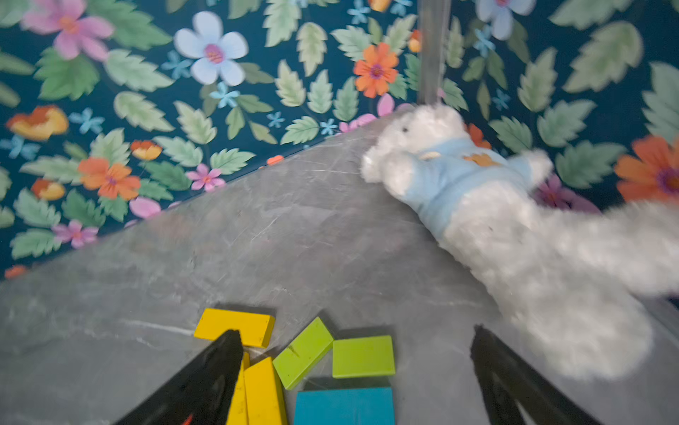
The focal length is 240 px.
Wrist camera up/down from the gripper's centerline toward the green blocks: Down
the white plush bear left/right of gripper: Right
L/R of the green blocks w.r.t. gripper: Right
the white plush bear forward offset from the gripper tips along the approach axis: 104 mm
